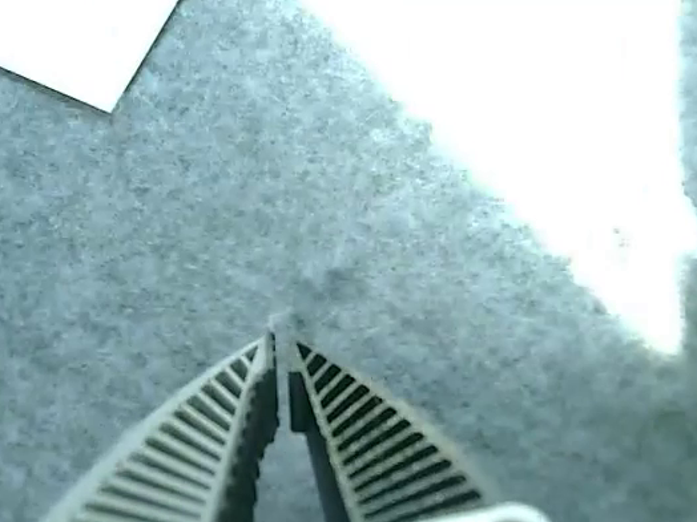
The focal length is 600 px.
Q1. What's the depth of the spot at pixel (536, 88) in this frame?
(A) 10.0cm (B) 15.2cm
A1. B

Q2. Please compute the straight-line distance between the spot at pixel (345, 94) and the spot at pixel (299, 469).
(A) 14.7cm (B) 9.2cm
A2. B

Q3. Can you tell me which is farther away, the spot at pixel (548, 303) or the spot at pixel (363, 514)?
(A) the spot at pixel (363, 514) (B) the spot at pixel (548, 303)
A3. B

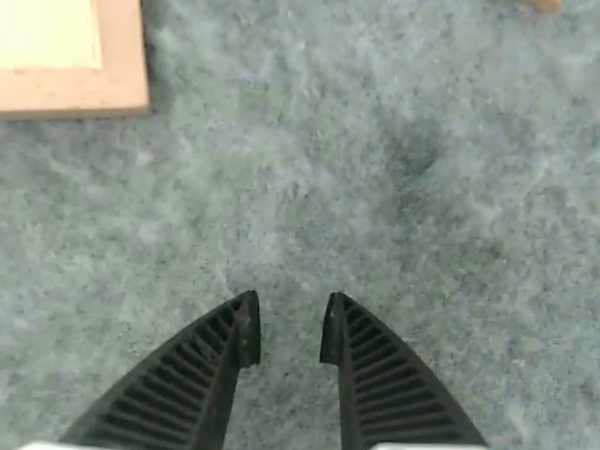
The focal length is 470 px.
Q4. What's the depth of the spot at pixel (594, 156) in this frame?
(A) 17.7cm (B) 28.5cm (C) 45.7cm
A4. A

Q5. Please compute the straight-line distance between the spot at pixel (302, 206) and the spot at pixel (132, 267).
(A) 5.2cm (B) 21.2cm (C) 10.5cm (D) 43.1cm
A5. A

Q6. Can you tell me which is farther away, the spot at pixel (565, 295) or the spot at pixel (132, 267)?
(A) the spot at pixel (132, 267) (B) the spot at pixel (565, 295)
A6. B

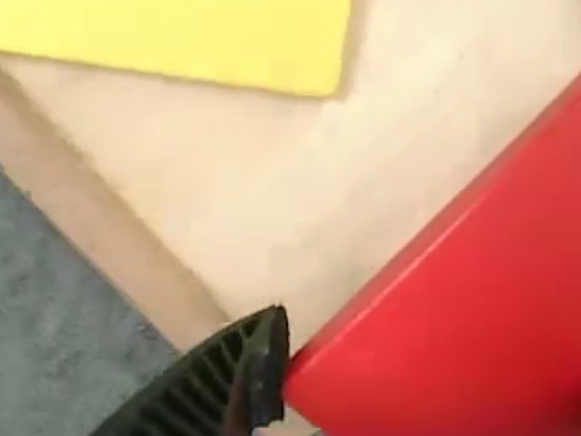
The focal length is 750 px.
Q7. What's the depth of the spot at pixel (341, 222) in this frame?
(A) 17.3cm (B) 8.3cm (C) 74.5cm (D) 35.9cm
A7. A

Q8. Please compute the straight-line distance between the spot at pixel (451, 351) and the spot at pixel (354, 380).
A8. 1.6cm.

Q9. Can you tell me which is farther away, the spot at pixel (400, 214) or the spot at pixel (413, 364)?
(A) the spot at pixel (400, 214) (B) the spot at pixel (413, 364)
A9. A

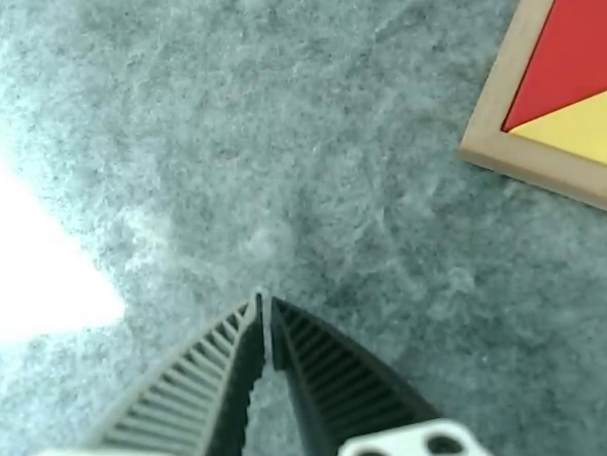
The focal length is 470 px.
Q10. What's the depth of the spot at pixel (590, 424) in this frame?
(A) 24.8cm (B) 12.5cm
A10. B

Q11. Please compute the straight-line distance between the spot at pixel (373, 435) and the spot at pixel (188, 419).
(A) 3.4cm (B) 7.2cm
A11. A

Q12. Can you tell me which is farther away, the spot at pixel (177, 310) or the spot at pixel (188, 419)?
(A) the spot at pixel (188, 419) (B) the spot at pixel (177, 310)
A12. B

